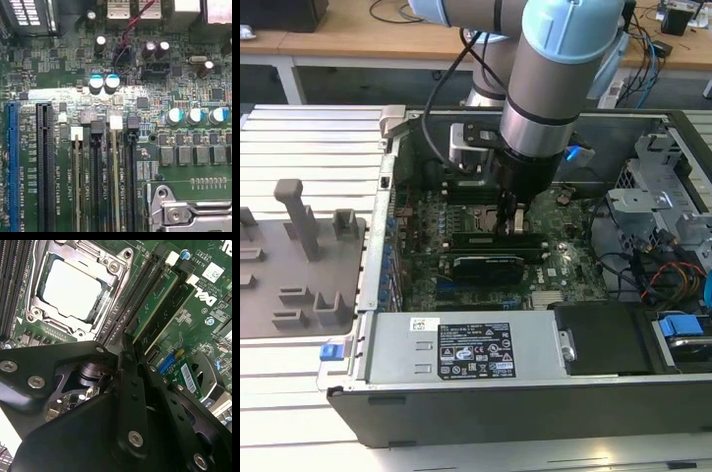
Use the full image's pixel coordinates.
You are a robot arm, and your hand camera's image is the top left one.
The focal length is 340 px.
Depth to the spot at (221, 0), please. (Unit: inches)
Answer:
7.4
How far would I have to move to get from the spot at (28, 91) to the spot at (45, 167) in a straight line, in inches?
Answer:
1.8
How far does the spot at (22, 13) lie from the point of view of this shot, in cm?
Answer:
17.9
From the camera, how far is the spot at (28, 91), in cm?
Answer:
19.9
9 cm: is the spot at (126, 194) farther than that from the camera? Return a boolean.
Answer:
True
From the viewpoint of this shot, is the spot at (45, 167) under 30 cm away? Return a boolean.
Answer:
True
